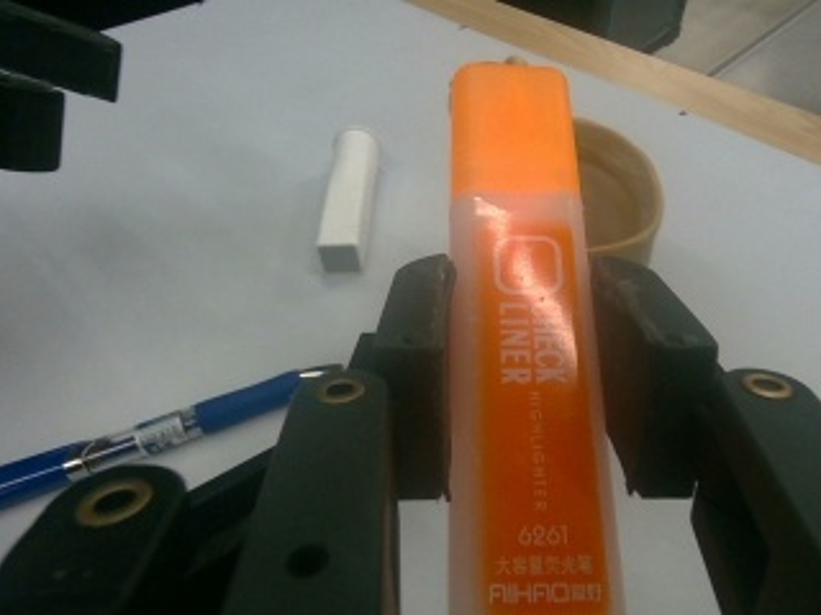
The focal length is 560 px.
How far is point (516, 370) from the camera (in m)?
0.082
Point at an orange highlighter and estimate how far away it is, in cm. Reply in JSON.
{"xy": [532, 565], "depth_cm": 7.4}
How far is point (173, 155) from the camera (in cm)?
32.6
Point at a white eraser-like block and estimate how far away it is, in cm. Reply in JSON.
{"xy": [347, 198], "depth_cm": 26.5}
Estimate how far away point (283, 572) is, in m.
0.045
